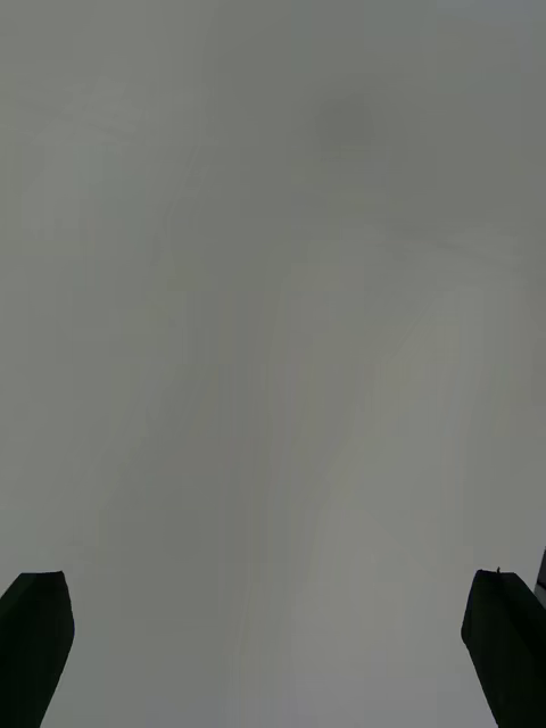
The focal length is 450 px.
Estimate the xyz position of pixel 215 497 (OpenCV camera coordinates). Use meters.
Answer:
(-0.040, 0.097, 0.325)

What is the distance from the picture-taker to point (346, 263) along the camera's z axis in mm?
346

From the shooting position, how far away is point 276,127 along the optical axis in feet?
1.161

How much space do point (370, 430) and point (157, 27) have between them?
14.33 inches

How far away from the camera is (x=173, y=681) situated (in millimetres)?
312

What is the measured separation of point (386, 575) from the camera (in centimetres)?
32.6

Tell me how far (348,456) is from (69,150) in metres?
0.319

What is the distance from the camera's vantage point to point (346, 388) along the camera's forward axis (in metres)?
0.337

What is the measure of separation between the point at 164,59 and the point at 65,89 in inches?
3.22

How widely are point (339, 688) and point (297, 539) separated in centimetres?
11.0

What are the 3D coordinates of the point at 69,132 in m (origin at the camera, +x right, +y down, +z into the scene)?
(-0.157, -0.182, 0.346)

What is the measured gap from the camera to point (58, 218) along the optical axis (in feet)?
1.112

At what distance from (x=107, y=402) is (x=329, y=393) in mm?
164

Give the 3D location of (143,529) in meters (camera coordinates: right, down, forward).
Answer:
(-0.091, 0.120, 0.321)

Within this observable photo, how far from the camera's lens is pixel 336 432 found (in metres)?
0.334

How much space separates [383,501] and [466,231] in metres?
0.221

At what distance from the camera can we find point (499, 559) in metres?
0.331

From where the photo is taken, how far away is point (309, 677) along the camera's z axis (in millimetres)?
317
